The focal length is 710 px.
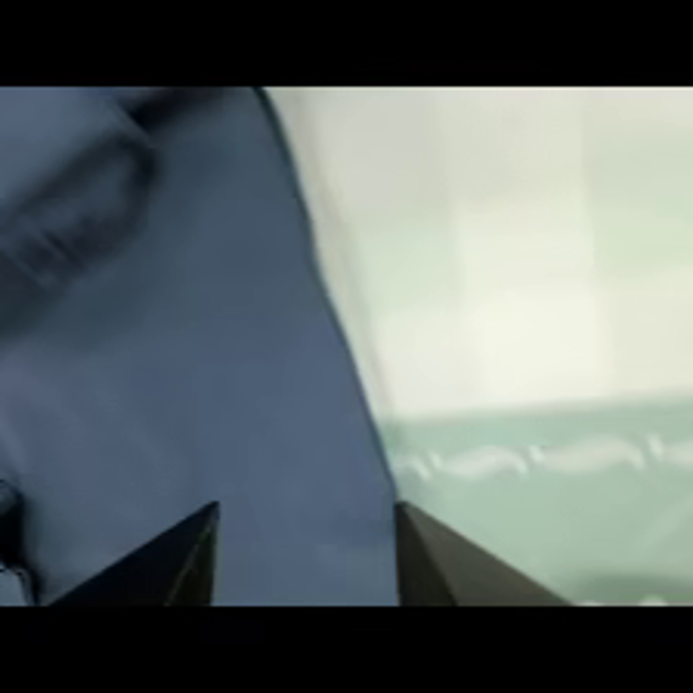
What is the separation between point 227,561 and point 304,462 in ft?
0.247

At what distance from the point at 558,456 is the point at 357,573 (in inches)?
4.08

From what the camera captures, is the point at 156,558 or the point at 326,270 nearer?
the point at 156,558

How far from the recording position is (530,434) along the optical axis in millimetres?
241

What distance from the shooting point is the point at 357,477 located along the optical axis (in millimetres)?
283

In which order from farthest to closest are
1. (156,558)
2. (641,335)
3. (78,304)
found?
(78,304)
(641,335)
(156,558)

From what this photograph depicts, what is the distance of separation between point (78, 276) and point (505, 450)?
0.630 feet

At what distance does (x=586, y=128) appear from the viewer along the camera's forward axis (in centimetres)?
20.3

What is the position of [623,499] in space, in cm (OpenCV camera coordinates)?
(10.6, 3.8, 23.3)

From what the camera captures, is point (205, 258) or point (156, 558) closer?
point (156, 558)

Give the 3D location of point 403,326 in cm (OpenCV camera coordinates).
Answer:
(3.6, -2.1, 25.1)

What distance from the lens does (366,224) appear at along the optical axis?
0.248 meters

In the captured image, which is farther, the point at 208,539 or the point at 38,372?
the point at 38,372

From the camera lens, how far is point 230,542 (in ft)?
1.078

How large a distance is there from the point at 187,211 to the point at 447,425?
12.9 cm

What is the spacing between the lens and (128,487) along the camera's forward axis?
0.348m

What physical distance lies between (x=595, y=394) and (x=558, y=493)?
0.039 m

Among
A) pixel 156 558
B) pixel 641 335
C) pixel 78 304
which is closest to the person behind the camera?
pixel 156 558

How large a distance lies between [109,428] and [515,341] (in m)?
0.196

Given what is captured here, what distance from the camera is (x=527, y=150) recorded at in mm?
212

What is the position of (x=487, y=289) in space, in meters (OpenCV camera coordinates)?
(0.061, -0.031, 0.232)

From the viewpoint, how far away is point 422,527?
0.573ft

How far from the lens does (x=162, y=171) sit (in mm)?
278
